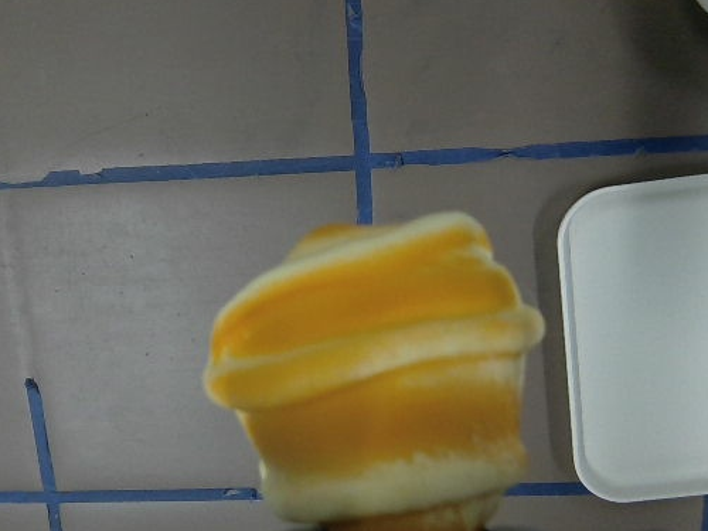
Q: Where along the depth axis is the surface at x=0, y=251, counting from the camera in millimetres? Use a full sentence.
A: Measured from the camera, the surface at x=0, y=251 is 447 millimeters away.
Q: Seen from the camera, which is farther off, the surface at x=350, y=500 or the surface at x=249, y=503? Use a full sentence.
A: Between the surface at x=249, y=503 and the surface at x=350, y=500, the one that lies farther from the camera is the surface at x=249, y=503.
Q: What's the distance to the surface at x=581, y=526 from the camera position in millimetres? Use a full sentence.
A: From the look of it, the surface at x=581, y=526 is 479 millimeters from the camera.
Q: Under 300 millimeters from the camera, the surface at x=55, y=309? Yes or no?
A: No.
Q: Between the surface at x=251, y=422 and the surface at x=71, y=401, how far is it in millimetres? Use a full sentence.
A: Between the surface at x=71, y=401 and the surface at x=251, y=422, the distance is 406 millimeters.
